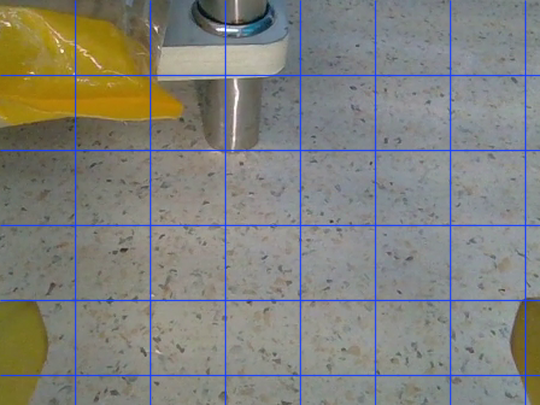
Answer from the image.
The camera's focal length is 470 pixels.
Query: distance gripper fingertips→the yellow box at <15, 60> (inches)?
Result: About 3.5 inches from the yellow box at <15, 60>.
